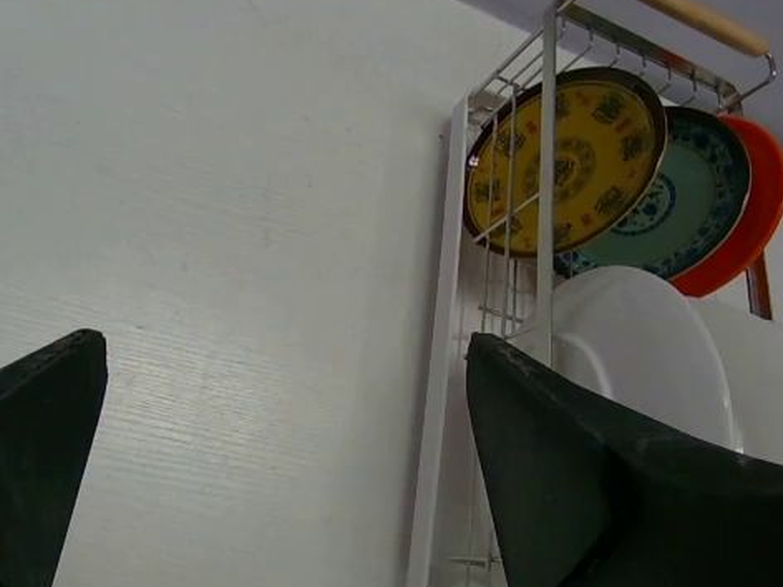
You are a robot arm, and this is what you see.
Would the teal plate at pixel (692, 204) remain out ahead of the end effector after it moves 10 centimeters forward?
Answer: yes
Is the gripper to the left of the yellow patterned plate at pixel (611, 133) in the image?
Answer: yes
For alignment with the solid orange-red plate at pixel (770, 184), is a left correction of the hand required?
Answer: no
Give me the depth of the yellow patterned plate at pixel (611, 133). Answer in cm.
Answer: 43.7 centimeters
Horizontal alignment with the teal plate at pixel (692, 204) requires moving which way, left or right?
Answer: right
The solid orange-red plate at pixel (770, 184): still ahead of the fingertips after they advance 9 centimeters in the direction they face?
Answer: yes
